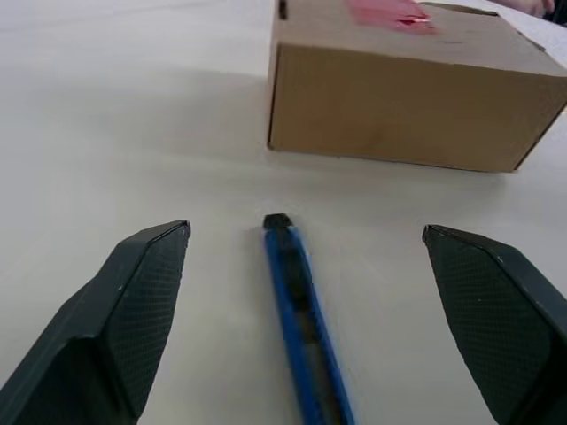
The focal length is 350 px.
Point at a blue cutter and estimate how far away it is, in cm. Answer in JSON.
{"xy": [297, 320], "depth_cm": 12.0}
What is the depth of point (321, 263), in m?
0.139
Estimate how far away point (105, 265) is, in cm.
6.8
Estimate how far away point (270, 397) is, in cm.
10.4
